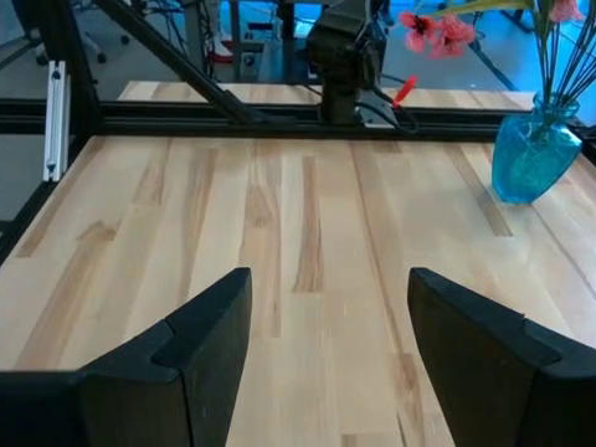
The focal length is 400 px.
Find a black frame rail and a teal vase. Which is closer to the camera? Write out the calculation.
Black frame rail: at (225, 118), depth ≈ 59.3 cm
Teal vase: at (537, 147), depth ≈ 44.3 cm
Compare the depths: 44.3 < 59.3
Closer: teal vase
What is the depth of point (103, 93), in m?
0.620
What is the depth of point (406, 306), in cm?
37.6
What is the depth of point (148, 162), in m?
0.532
